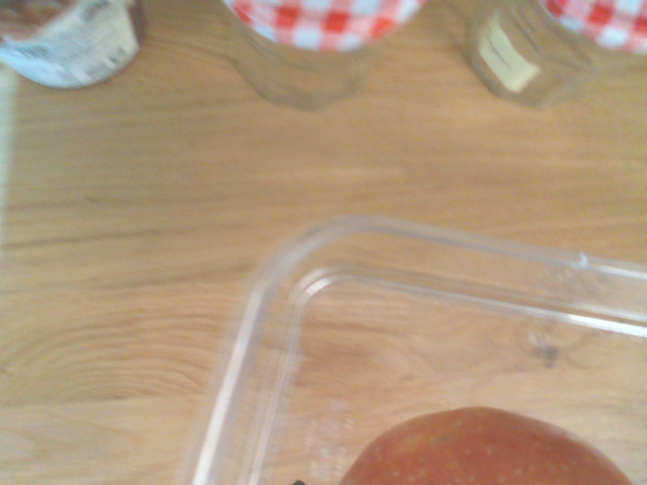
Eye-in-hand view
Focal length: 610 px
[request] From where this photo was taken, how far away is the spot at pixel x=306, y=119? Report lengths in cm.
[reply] 31.6
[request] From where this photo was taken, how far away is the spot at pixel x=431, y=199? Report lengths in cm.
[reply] 31.3
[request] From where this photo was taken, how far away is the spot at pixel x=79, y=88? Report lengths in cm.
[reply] 30.6
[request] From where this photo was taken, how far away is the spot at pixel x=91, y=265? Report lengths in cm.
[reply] 29.3
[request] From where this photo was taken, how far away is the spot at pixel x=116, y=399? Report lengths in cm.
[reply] 28.4
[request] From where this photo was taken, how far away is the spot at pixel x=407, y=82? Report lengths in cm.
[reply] 32.3
